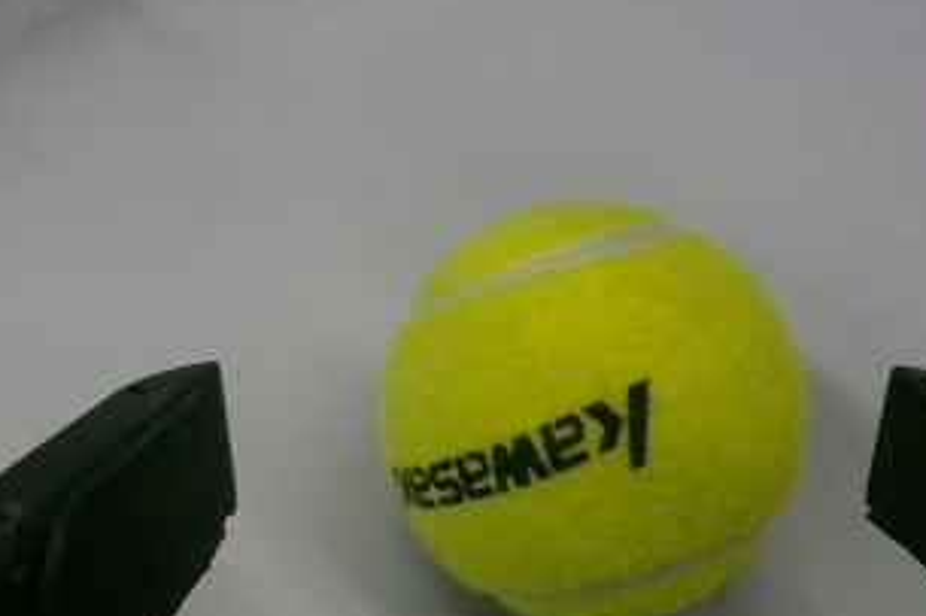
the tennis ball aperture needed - 0.055 m
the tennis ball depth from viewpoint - 0.076 m
